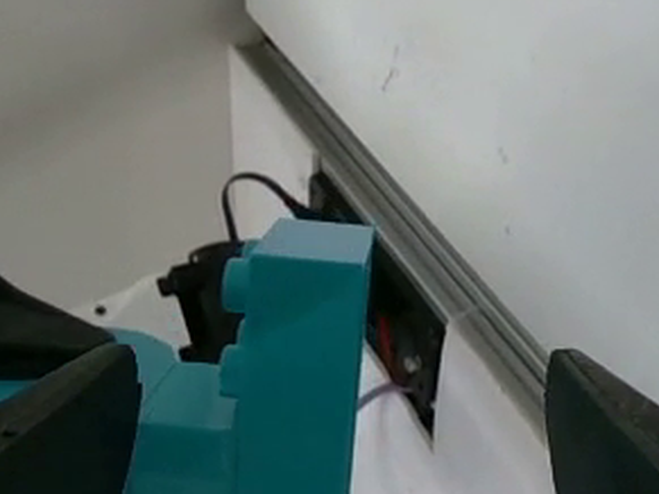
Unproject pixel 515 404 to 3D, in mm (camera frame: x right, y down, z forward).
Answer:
(103, 87, 487)

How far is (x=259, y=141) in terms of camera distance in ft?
2.614

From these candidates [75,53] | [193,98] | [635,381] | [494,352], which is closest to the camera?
[635,381]

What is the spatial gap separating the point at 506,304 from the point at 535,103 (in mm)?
122

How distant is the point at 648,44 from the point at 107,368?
0.882ft

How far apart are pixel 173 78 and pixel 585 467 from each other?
0.739 m

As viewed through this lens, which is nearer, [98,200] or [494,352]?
[494,352]

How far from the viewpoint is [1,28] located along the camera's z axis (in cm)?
72.4

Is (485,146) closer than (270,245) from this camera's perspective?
No

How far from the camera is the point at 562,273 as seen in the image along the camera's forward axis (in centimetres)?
42.4

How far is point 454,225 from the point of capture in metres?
0.516

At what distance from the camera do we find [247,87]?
2.584 feet

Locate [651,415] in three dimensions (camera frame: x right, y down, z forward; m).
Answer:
(0.039, 0.021, 0.106)

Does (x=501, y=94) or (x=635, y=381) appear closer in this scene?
(x=635, y=381)

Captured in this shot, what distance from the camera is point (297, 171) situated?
2.353ft

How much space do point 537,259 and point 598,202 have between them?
63mm

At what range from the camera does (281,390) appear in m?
0.152

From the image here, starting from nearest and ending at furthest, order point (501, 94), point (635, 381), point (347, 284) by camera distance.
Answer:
point (347, 284), point (635, 381), point (501, 94)

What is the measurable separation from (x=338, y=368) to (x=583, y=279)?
28.6 centimetres

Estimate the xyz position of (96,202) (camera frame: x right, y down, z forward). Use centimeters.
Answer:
(-22.1, -4.2, 85.7)

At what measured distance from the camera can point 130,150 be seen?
0.839 m

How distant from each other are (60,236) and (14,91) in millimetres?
161

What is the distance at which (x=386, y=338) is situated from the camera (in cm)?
63.3
